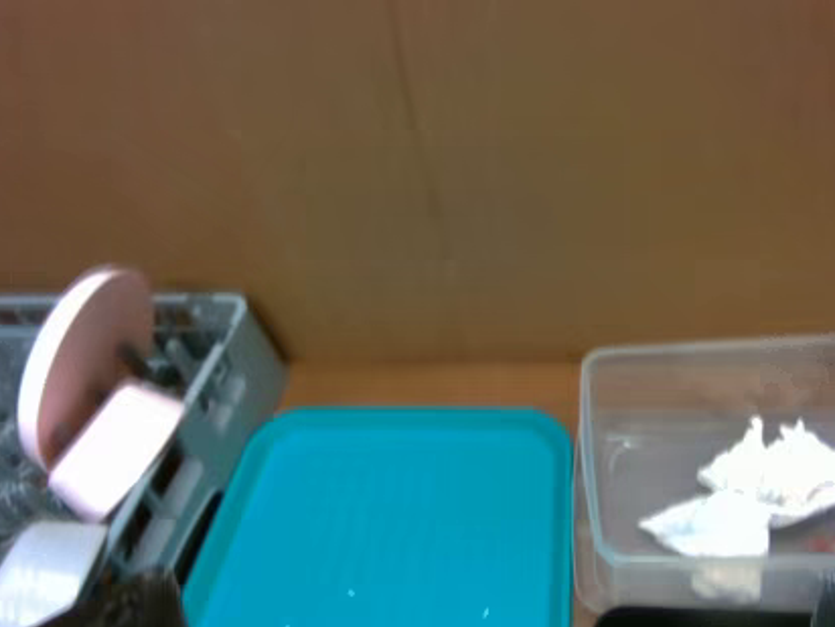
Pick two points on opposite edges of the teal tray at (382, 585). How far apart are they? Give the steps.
Actual span ~ 30.6 cm
Edges: (194, 567), (569, 570)
Span in pixels = sqrt((569 - 194)**2 + (570 - 567)**2) = 375 px
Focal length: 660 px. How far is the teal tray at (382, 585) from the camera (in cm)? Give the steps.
Depth = focal length * actual span / span in pixels = 660 * 30.6 / 375 = 53.9 cm
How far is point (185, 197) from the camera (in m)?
0.57
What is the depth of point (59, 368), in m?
0.49
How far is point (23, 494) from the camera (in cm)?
60.0
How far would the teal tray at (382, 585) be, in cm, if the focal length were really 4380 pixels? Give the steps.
Depth = focal length * actual span / span in pixels = 4380 * 30.6 / 375 = 357.4 cm
